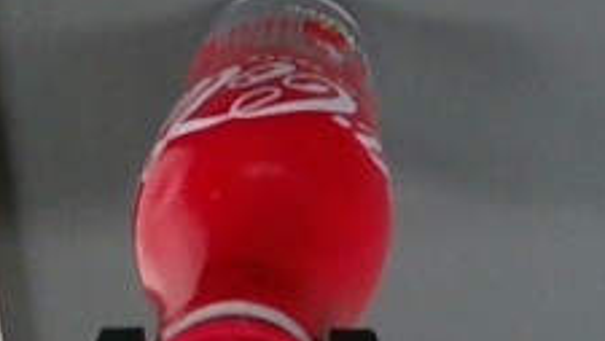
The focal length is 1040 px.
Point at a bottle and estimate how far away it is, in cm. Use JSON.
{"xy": [254, 208], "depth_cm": 17.5}
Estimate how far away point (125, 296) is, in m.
0.332
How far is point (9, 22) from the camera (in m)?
0.307
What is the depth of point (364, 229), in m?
0.185
